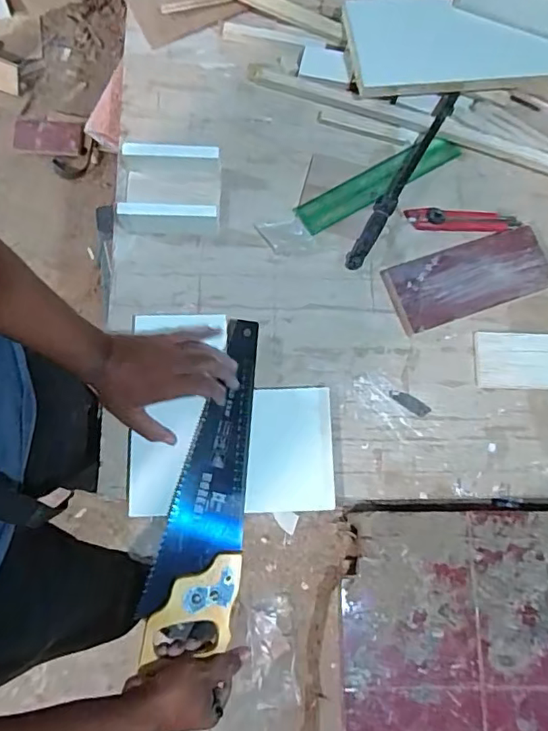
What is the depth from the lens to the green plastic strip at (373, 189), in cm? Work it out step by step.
Opposite edges: (302, 224), (451, 143)
Physical span across the line of sight: about 23.4 cm
Span in pixels = sqrt((451 - 302)^2 + (224 - 143)^2) = 170 px
Focal length: about 530 px
Distance from the camera = focal length * physical span / span in pixels = 530 * 23.4 / 170 = 73.0 cm
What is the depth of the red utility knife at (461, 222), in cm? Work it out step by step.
Opposite edges: (405, 218), (520, 222)
Physical span across the line of sight: about 15.7 cm
Span in pixels = sqrt((520 - 405)^2 + (222 - 218)^2) = 115 px
Distance from the camera = focal length * physical span / span in pixels = 530 * 15.7 / 115 = 72.4 cm
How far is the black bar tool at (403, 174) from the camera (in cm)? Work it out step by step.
Opposite edges: (451, 92), (347, 270)
Physical span across the line of sight: about 27.8 cm
Span in pixels = sqrt((451 - 347)^2 + (270 - 92)^2) = 206 px
Distance from the camera = focal length * physical span / span in pixels = 530 * 27.8 / 206 = 71.5 cm
